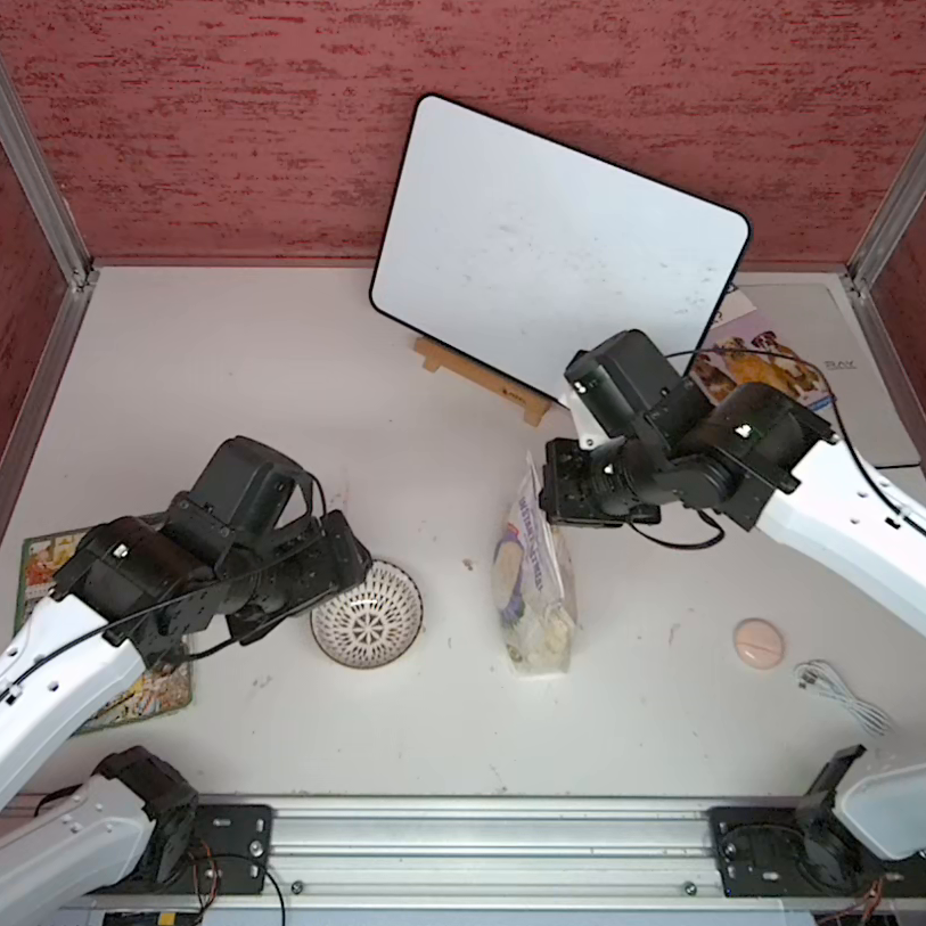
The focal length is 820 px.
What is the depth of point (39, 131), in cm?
109.8
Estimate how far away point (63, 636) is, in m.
0.475
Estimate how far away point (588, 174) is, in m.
0.906
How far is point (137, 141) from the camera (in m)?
1.108
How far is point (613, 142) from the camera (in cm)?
110.4
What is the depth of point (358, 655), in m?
0.851
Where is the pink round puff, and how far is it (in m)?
(759, 642), 0.865 m
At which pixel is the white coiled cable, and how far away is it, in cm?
(822, 677), 84.3 cm
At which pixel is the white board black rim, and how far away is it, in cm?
(523, 252), 97.7 cm
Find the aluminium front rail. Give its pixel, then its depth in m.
(407, 835), 0.774 m
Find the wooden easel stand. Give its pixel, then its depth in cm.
(436, 358), 107.3 cm
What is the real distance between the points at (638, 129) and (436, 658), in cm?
70.3
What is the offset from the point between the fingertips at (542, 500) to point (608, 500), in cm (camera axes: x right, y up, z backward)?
3.5, 2.3, 12.1
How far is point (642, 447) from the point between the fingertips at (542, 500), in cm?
18.4
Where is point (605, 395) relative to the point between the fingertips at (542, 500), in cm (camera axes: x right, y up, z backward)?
2.1, 10.8, 17.4
